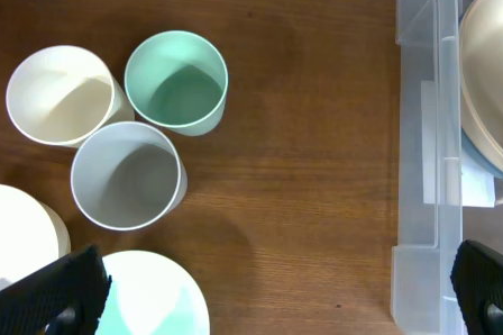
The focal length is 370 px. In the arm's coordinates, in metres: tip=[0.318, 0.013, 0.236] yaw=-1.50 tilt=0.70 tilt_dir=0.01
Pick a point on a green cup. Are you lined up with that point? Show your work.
Green cup: at (176, 71)
Where the gripper would land if lowered straight down: (267, 234)
Error right in the picture ≈ -0.087 m
Error up in the picture ≈ 0.145 m
Picture right, in the arm's axes = (cos(yaw), sin(yaw)) = (cos(-1.50), sin(-1.50)) = (0.071, -0.997)
Picture up, in the arm's axes = (-sin(yaw), cos(yaw)) = (0.997, 0.071)
Move = error right × picture right + error up × picture up = -0.087 × (0.071, -0.997) + 0.145 × (0.997, 0.071) = (0.138, 0.097) m
New position = tip + move = (0.318, 0.013) + (0.138, 0.097) = (0.456, 0.110) m
Distance to move = √(0.138² + 0.097²) = 0.169 m
Lined up (within 0.02 m)? 0.169 ≥ 0.02, so no
